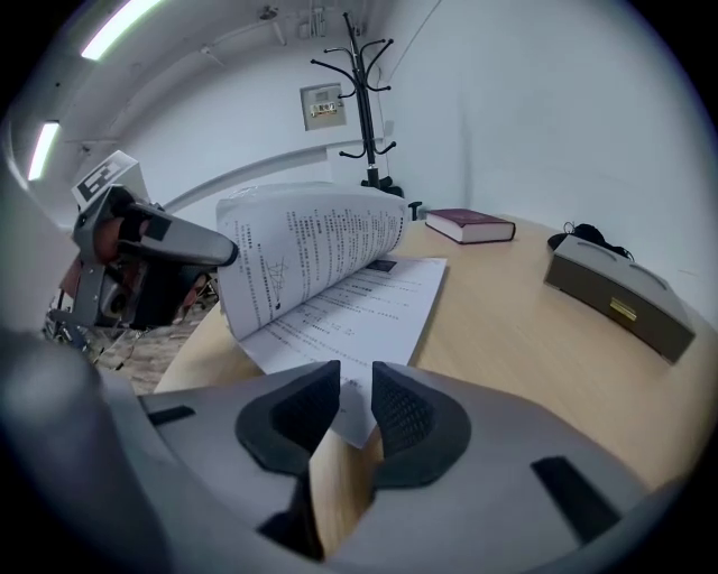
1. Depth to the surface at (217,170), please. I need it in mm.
1453 mm.
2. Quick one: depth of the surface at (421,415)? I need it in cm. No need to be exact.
6 cm.
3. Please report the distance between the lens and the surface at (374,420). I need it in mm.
86 mm.
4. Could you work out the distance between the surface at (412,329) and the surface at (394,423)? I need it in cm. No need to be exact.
8 cm.
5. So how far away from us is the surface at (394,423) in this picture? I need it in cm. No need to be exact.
8 cm.
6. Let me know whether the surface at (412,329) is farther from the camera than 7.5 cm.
Yes.
